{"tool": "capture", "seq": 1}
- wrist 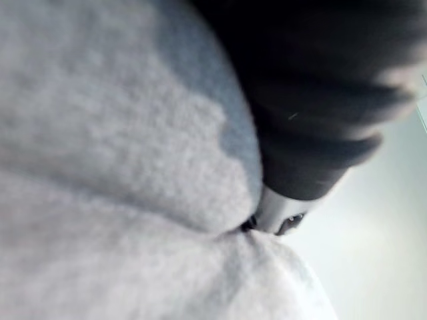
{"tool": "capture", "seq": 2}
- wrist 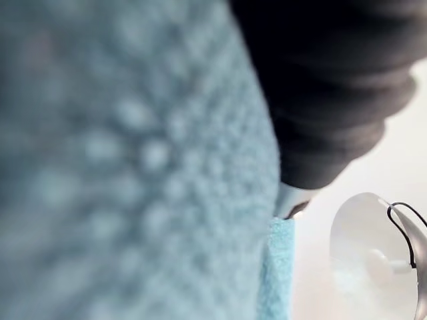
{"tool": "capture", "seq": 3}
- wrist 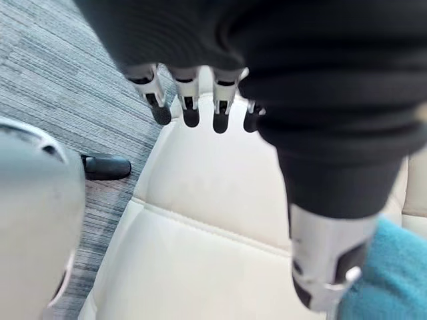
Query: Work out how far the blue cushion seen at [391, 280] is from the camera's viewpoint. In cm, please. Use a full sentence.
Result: Relative to the camera, the blue cushion seen at [391, 280] sits at a depth of 26.7 cm.
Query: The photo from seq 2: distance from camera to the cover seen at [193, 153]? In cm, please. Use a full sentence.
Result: Measured from the camera, the cover seen at [193, 153] is 5.1 cm away.
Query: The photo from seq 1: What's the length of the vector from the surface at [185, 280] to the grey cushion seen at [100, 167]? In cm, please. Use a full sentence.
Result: The straight-line distance between the surface at [185, 280] and the grey cushion seen at [100, 167] is 4.3 cm.
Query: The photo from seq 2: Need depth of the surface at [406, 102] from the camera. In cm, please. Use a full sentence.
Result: The surface at [406, 102] lies at roughly 7.6 cm from the camera.
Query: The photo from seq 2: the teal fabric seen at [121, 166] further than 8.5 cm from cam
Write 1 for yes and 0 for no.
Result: 0
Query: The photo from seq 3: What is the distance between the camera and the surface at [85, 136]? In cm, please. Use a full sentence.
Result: The camera sees the surface at [85, 136] at a depth of 53.0 cm.
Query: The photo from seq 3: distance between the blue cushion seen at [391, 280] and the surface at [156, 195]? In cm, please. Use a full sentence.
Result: The blue cushion seen at [391, 280] and the surface at [156, 195] are 33.2 cm apart.
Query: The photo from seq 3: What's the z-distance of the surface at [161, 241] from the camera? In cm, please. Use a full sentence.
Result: As far as I can tell, the surface at [161, 241] is 23.4 cm from the camera.
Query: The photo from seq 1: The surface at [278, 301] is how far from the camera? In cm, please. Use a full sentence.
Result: As far as I can tell, the surface at [278, 301] is 7.7 cm from the camera.
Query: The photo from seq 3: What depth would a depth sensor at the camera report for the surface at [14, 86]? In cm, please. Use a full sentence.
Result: The scene depth at the surface at [14, 86] is 47.3 cm.
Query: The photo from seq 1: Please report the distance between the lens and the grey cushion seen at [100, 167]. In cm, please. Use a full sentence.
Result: The photo places the grey cushion seen at [100, 167] at a depth of 5.5 cm.
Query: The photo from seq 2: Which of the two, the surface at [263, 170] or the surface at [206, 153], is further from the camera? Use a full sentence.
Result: For the surface at [263, 170] versus the surface at [206, 153], the deeper object is the surface at [263, 170].
